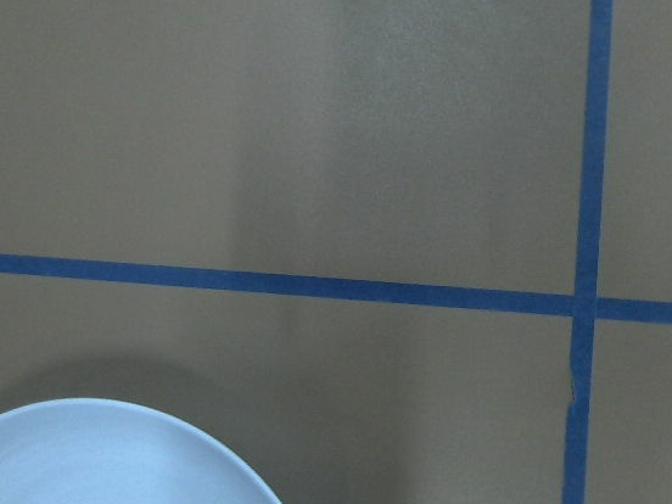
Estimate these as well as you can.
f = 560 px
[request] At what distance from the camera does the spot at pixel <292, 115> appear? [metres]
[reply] 0.283 m
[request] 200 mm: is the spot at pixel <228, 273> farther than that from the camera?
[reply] yes
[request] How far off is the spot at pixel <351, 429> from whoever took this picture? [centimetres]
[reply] 27.2 cm
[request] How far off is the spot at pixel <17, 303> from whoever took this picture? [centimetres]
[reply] 29.3 cm
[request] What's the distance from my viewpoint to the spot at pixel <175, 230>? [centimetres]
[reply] 28.6 cm
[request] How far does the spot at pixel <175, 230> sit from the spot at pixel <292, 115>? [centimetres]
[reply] 8.3 cm
